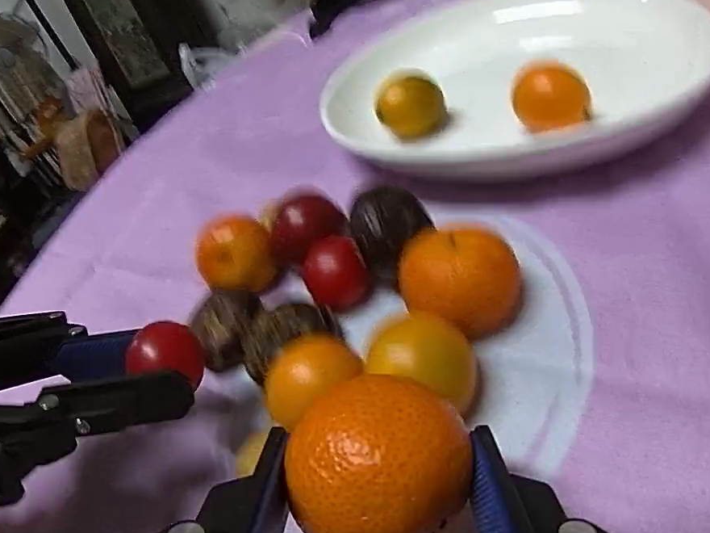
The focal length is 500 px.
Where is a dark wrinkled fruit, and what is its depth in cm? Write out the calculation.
Position in the image: (388, 215)
Endpoints: (363, 258), (408, 191)
Size in pixels = √((408 − 363)² + (258 − 191)²) = 81 px
True size ≈ 3.3 cm
Distance from the camera = focal length × true size ÷ size in pixels = 500 × 3.3 ÷ 81 = 20.4 cm
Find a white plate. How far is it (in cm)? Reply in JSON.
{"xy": [648, 51], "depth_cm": 25.0}
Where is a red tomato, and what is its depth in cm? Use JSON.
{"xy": [164, 346], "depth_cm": 16.1}
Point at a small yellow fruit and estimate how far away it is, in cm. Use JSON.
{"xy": [411, 102], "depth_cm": 24.8}
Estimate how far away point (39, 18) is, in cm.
147.3
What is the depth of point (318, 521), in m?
0.098
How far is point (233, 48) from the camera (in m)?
1.477
